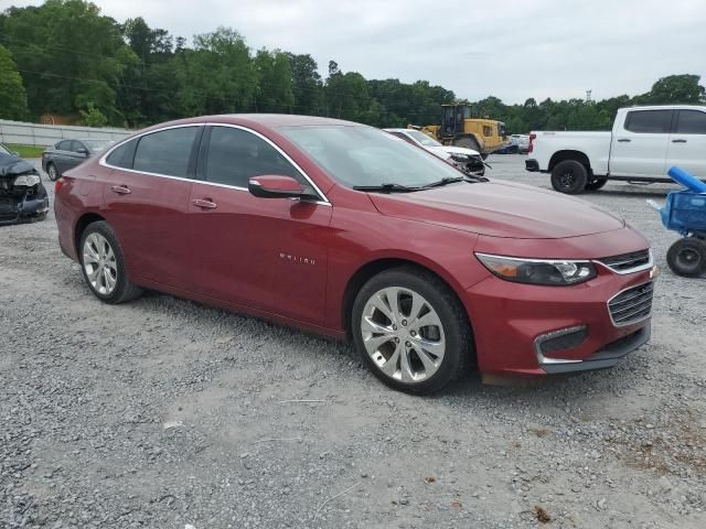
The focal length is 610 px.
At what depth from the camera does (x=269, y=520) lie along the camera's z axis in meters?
2.48

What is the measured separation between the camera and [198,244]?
175 inches

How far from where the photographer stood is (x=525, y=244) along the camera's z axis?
3.20 meters

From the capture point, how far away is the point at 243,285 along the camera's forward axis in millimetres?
4223

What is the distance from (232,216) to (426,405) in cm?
183

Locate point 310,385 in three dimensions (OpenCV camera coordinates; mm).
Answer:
(-259, 738, 3738)

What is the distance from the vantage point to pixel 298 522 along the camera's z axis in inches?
97.4

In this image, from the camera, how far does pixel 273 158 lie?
412 cm

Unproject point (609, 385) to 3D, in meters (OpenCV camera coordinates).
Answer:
(1.55, 0.73, 3.70)

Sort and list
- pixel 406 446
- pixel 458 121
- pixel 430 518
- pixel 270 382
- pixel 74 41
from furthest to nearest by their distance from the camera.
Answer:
pixel 74 41, pixel 458 121, pixel 270 382, pixel 406 446, pixel 430 518

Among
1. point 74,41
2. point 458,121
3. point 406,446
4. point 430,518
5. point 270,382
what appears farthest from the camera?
point 74,41

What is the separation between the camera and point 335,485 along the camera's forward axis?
272cm

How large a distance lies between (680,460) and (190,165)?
12.0 feet

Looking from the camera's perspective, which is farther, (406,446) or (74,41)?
(74,41)

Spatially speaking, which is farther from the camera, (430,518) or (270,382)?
(270,382)

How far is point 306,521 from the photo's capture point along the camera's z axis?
2.48 metres

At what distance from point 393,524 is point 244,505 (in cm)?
63

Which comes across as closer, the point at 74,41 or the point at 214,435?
the point at 214,435

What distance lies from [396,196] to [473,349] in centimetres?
103

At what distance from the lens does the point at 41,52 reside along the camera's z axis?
257ft

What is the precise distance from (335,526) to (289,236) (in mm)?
1930

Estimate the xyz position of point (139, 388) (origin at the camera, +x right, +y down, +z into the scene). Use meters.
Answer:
(-1.29, 0.75, 3.69)

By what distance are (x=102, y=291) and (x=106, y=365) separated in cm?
148
